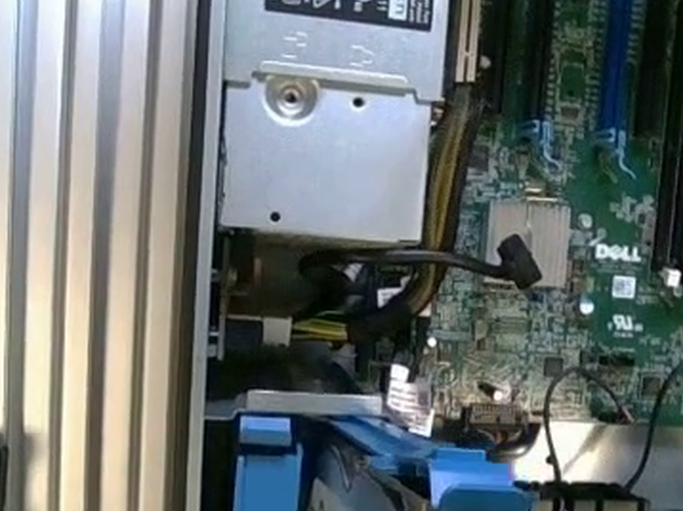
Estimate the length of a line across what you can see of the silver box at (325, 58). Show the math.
Real size ≈ 6.6 cm
Endpoints: (226, 53), (443, 65)
Apparent size = √((443 - 226)² + (65 - 53)²) = 217 px
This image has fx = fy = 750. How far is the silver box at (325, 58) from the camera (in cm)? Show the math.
Depth = focal length · real size / apparent size = 750 · 6.6 / 217 = 22.8 cm
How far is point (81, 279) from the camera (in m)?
0.387
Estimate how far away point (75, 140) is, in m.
0.380
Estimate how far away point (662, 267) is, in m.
0.408
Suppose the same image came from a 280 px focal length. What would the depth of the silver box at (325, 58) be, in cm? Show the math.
Depth = focal length · real size / apparent size = 280 · 6.6 / 217 = 8.5 cm
